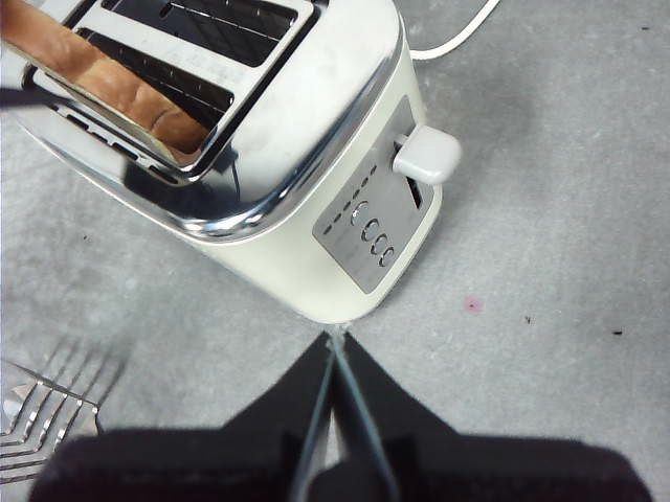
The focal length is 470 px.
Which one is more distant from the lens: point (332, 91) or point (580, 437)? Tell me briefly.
Point (580, 437), I'd say.
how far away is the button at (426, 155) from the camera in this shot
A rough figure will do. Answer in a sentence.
That's 239 millimeters.
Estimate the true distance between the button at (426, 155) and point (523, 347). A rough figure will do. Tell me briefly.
Looks like 157 millimeters.
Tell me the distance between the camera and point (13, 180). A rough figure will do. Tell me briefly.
Around 540 millimeters.
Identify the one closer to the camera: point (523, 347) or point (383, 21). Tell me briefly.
Point (383, 21), it seems.
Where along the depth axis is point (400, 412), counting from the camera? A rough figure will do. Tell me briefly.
Around 87 millimeters.
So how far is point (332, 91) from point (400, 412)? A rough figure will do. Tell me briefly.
About 158 millimeters apart.
